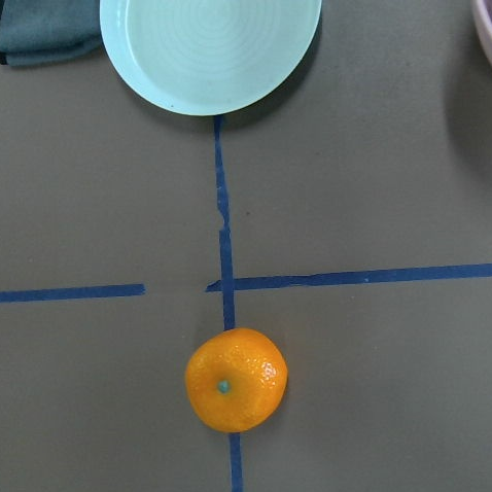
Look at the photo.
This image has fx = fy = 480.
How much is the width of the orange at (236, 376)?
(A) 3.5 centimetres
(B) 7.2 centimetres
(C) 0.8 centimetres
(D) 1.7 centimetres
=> (B) 7.2 centimetres
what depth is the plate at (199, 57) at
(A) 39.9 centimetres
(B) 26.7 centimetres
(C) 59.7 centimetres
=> (A) 39.9 centimetres
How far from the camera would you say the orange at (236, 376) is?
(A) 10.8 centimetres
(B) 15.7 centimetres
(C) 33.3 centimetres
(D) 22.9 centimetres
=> (C) 33.3 centimetres
